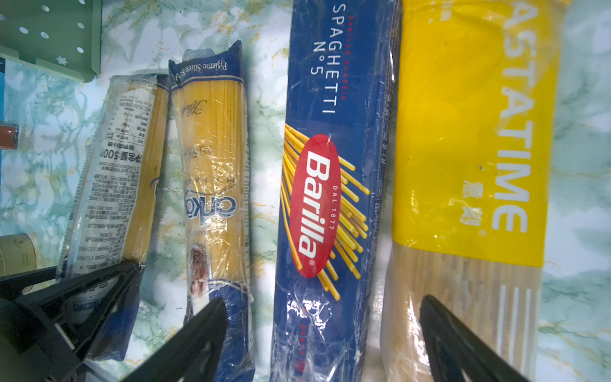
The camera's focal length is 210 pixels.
1. How far does the camera sit from the Barilla box located at (x=330, y=198)? Report lengths in m.
The Barilla box located at (x=330, y=198) is at a depth of 0.132m.
2. Is pixel (x=73, y=138) nearer the camera than pixel (x=403, y=84), or is it the reverse?
When pixel (x=73, y=138) and pixel (x=403, y=84) are compared by distance to the camera, the closer is pixel (x=403, y=84).
3. Estimate depth: pixel (x=374, y=217). Report lengths in m.
The scene depth at pixel (x=374, y=217) is 0.134m.
4. quick check: pixel (x=550, y=55) or pixel (x=113, y=179) closer to cam?
Looking at pixel (x=550, y=55) and pixel (x=113, y=179), the camera sits closer to pixel (x=550, y=55).
5. What's the distance from my viewpoint to pixel (x=190, y=162)? Report lengths in m.
Relative to the camera, pixel (x=190, y=162) sits at a depth of 0.185m.
6. how far away is pixel (x=468, y=307) from the camera in this shot
Report lengths in m.
Pixel (x=468, y=307) sits 0.113m from the camera.
